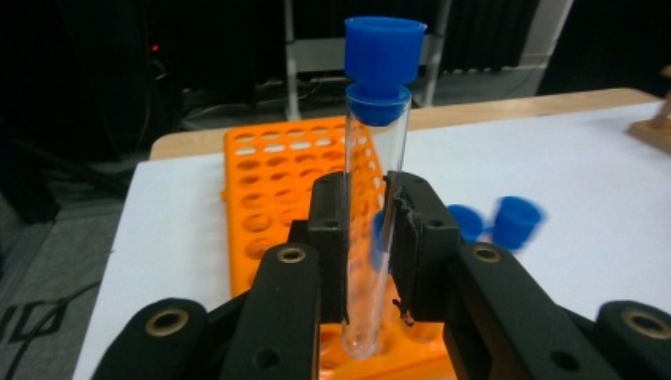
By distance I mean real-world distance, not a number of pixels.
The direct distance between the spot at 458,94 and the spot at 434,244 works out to 229.4 cm.
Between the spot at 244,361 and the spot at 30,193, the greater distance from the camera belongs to the spot at 30,193.
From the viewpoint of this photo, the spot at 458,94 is 215.0 cm away.
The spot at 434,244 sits 7.0 cm from the camera.
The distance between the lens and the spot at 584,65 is 129.0 cm.
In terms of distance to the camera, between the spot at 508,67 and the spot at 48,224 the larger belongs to the spot at 508,67.
